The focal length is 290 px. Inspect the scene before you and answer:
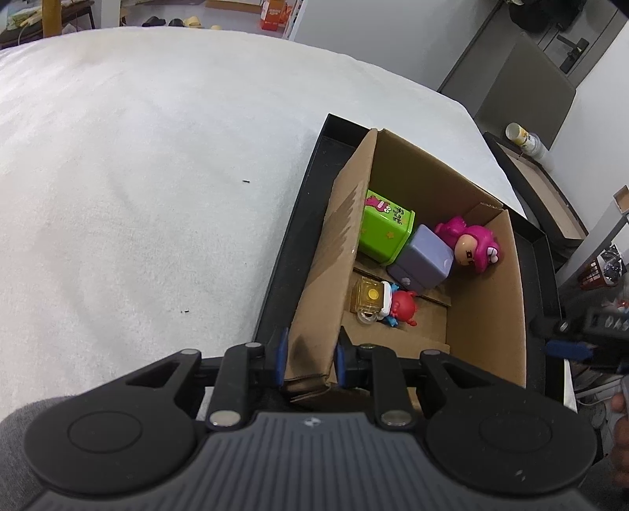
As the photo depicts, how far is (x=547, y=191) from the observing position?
0.702 m

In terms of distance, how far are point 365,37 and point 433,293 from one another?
155.1 centimetres

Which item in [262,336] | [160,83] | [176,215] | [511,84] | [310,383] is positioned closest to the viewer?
[310,383]

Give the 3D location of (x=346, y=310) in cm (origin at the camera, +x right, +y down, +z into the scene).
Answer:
(2.8, 3.8, 22.9)

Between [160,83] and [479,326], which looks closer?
[479,326]

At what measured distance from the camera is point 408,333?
233 millimetres

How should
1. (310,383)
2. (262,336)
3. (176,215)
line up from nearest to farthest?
(310,383) < (262,336) < (176,215)

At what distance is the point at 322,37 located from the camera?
48.14 inches

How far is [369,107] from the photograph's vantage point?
44.0 cm

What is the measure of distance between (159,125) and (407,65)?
158.1cm

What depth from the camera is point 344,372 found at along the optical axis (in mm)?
96

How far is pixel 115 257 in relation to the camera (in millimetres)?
194

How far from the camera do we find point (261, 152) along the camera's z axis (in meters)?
0.298

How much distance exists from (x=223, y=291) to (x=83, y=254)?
0.125 metres

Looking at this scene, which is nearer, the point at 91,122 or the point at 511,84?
the point at 91,122

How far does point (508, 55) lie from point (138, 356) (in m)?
1.026

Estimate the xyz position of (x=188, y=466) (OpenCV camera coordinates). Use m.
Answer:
(-0.024, 0.039, 0.043)

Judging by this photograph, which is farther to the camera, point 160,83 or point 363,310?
point 160,83

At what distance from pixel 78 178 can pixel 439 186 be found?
34.2 centimetres

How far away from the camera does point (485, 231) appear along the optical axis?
22.1 centimetres

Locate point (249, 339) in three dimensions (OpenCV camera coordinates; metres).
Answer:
(-0.044, 0.055, 0.202)

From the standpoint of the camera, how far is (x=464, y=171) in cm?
43.6

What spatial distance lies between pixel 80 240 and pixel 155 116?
18.2 centimetres
